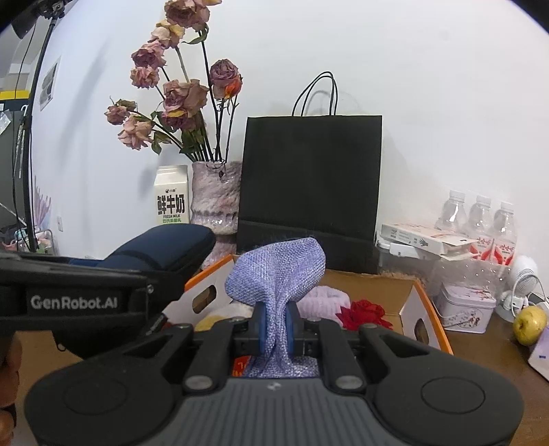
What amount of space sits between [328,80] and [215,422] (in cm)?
56.7

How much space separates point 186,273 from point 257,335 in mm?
93

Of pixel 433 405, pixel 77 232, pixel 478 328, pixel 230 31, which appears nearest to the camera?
pixel 433 405

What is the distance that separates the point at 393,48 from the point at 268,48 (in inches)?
11.21

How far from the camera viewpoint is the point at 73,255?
108.4 cm

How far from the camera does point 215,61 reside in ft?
1.699

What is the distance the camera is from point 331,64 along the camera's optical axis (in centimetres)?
42.6

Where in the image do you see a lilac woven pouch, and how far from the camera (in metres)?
[278,274], 0.158 metres

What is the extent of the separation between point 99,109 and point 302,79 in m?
0.859

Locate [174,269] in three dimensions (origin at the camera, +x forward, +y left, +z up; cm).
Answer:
(15.5, 6.5, -1.4)

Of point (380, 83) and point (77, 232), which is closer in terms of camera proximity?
point (380, 83)

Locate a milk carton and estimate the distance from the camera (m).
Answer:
[171, 202], 0.481 m

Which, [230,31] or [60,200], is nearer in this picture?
[230,31]

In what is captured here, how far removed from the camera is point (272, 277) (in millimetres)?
155

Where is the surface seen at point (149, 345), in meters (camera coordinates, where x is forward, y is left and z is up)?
(0.072, 0.041, -0.032)

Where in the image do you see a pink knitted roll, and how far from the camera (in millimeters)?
(322, 302), 336 millimeters

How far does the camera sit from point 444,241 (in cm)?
30.3

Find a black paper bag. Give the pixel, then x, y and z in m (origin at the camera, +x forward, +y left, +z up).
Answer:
(308, 188), at (0.411, -0.055, 0.098)

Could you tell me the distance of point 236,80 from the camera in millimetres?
305

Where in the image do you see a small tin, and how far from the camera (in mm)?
[466,305], 316 mm

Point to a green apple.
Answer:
[530,324]

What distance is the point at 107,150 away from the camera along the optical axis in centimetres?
76.6

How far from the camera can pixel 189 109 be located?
1.225ft
